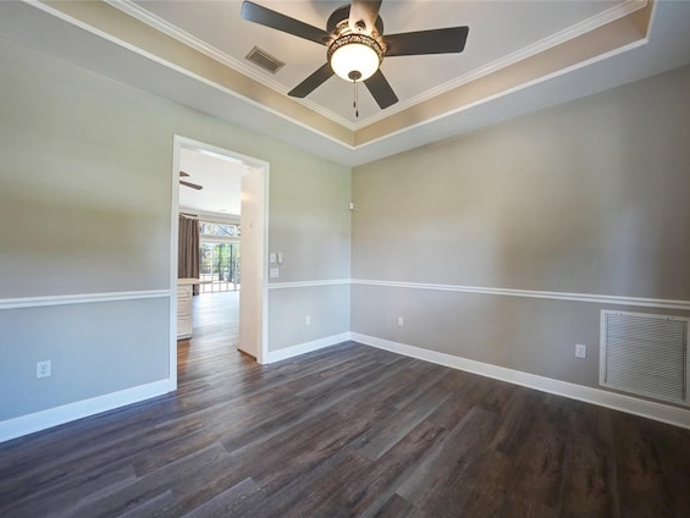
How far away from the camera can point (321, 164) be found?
416 centimetres

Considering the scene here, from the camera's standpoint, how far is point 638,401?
2299 millimetres

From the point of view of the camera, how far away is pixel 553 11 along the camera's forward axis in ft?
6.51

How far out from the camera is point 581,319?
8.39 ft

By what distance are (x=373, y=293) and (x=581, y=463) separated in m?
2.83

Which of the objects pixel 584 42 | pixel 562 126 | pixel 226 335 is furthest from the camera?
pixel 226 335

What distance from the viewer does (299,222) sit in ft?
12.7

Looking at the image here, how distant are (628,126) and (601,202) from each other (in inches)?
26.1

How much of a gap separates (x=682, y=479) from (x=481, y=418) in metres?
1.11

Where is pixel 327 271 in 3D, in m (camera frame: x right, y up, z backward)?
(-0.26, -0.20, -4.22)

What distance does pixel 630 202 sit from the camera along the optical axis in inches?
92.3

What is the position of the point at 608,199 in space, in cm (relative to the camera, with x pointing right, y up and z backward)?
(236, 53, -243)

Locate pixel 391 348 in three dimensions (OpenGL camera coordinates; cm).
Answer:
(67, -130, -396)

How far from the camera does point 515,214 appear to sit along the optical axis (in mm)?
2919

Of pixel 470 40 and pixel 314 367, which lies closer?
pixel 470 40

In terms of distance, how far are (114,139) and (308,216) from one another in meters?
2.18

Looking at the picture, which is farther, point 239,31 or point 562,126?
point 562,126

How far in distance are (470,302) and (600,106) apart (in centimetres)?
221

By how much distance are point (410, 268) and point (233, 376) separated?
8.39 feet

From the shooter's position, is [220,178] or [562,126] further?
[220,178]

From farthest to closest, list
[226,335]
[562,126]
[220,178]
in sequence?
[220,178]
[226,335]
[562,126]

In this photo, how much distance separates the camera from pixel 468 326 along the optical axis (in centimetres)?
325

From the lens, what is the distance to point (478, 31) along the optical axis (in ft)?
7.14
